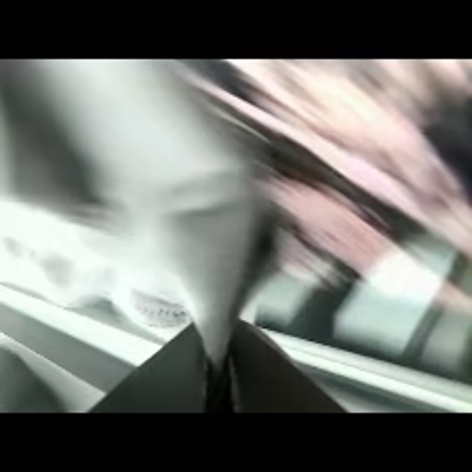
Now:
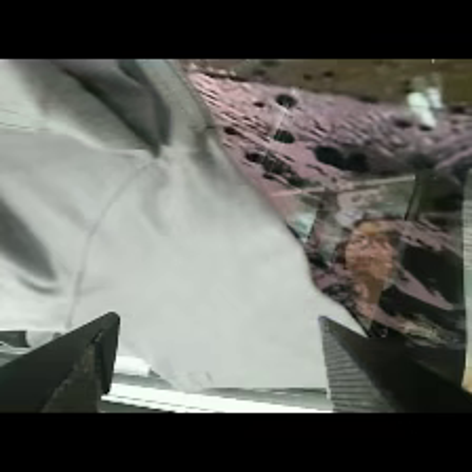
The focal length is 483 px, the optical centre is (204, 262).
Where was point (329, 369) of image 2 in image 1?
on the gripper
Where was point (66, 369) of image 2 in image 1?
on the gripper
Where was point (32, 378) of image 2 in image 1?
on the gripper
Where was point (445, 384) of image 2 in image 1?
on the gripper
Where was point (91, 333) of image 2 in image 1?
on the gripper
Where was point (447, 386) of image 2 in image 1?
on the gripper
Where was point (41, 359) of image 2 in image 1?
on the gripper
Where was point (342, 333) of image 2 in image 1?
on the gripper
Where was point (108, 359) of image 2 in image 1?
on the gripper
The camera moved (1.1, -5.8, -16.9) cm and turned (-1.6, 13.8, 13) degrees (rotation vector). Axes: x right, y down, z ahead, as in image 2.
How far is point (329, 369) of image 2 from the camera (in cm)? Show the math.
Match in image 1: it moves with the camera, so can't triangulate
Depth by eye ≈ 15.4 cm
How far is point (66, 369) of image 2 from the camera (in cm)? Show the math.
Match in image 1: it moves with the camera, so can't triangulate
Depth by eye ≈ 12.5 cm
